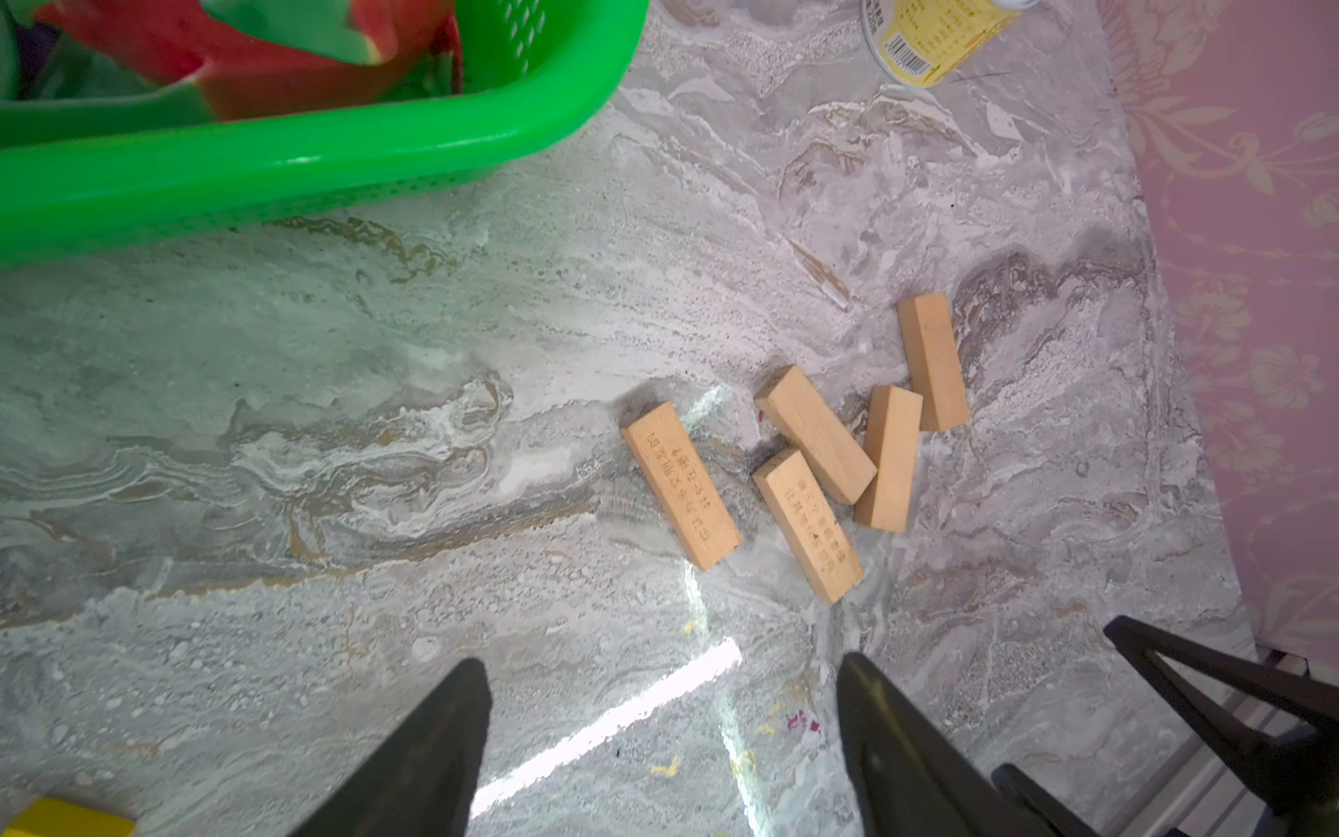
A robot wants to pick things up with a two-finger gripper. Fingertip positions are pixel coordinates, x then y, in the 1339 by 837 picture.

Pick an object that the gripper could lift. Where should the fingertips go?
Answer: [[638, 513], [716, 458]]

